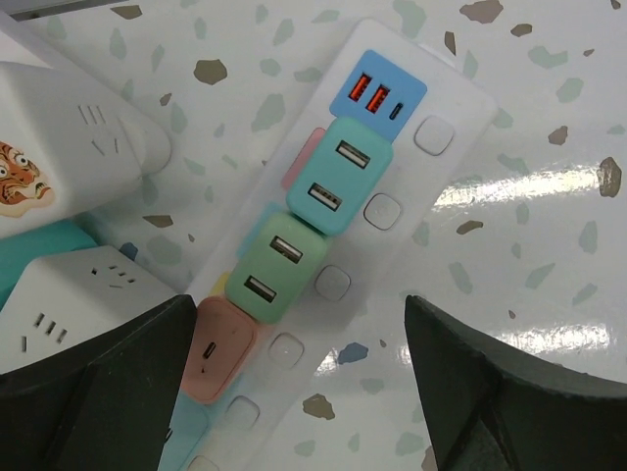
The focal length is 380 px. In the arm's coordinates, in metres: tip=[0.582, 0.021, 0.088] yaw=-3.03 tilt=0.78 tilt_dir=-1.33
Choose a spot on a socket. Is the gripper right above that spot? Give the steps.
Socket: pixel (364, 253)
Going straight down, the gripper lands at: (298, 301)
Gap right in the picture ~ 0.025 m
Gap up in the picture ~ 0.014 m
Picture right, in the arm's axes = (cos(yaw), sin(yaw)) = (cos(-3.03), sin(-3.03)) = (-0.994, -0.111)
Picture up, in the arm's axes = (-sin(yaw), cos(yaw)) = (0.111, -0.994)
Move = gap right * picture right + gap up * picture up = 0.025 * (-0.994, -0.111) + 0.014 * (0.111, -0.994) = (-0.023, -0.017) m
Goal = tip + move = (0.582, 0.021) + (-0.023, -0.017) = (0.559, 0.004) m
Length of the move = sqrt((-0.023)**2 + (-0.017)**2) = 0.029 m
Lined up (within 0.02 m)? 0.029 >= 0.02, so no
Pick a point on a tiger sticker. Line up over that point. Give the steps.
Tiger sticker: pixel (20, 179)
Going straight down, the gripper lands at: (298, 301)
Gap right in the picture ~ -0.097 m
Gap up in the picture ~ 0.045 m
Picture right, in the arm's axes = (cos(yaw), sin(yaw)) = (cos(-3.03), sin(-3.03)) = (-0.994, -0.111)
Picture up, in the arm's axes = (-sin(yaw), cos(yaw)) = (0.111, -0.994)
Move = gap right * picture right + gap up * picture up = -0.097 * (-0.994, -0.111) + 0.045 * (0.111, -0.994) = (0.101, -0.034) m
Goal = tip + move = (0.582, 0.021) + (0.101, -0.034) = (0.683, -0.013) m
Length of the move = sqrt(0.101**2 + (-0.034)**2) = 0.107 m
Lined up before the move (within 0.02 m)? 0.107 >= 0.02, so no
